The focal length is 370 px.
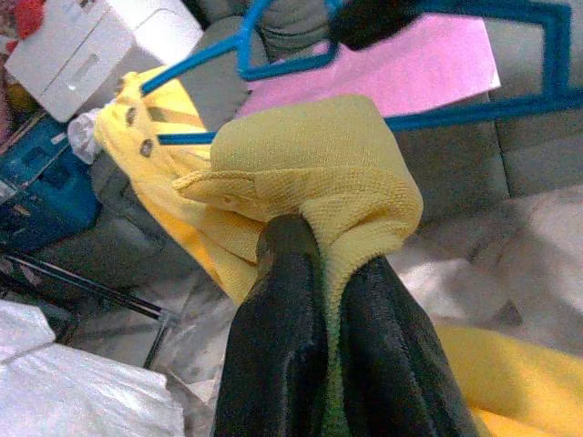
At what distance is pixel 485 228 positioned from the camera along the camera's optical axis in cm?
85.7

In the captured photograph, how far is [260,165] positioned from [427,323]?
0.058 m

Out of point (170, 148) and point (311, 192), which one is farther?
point (170, 148)

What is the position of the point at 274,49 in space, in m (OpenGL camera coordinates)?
(-0.053, 0.510, -1.083)

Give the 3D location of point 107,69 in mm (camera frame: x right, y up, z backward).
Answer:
(-457, 376, -899)

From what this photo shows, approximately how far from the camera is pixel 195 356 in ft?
3.629

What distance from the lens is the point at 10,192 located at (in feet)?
3.116

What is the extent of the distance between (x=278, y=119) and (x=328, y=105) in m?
0.015

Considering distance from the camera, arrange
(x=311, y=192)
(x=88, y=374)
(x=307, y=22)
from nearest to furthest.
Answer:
1. (x=311, y=192)
2. (x=88, y=374)
3. (x=307, y=22)

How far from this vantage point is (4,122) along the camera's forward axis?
1.071 metres

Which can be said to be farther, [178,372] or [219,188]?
[178,372]

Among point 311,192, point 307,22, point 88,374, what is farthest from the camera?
point 307,22

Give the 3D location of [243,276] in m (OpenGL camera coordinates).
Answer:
(-0.016, -0.018, -0.119)

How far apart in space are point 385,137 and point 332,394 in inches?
2.50

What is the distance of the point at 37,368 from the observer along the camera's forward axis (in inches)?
27.74

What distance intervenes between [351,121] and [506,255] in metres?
0.848

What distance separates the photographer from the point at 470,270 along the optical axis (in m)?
0.821

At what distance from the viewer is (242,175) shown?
0.333 feet

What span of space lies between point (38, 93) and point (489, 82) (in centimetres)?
104.9

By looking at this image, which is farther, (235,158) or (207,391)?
(207,391)

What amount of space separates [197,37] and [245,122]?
3.886 ft

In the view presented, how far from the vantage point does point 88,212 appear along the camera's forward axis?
104.1cm

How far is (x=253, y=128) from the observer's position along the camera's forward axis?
10.4 cm
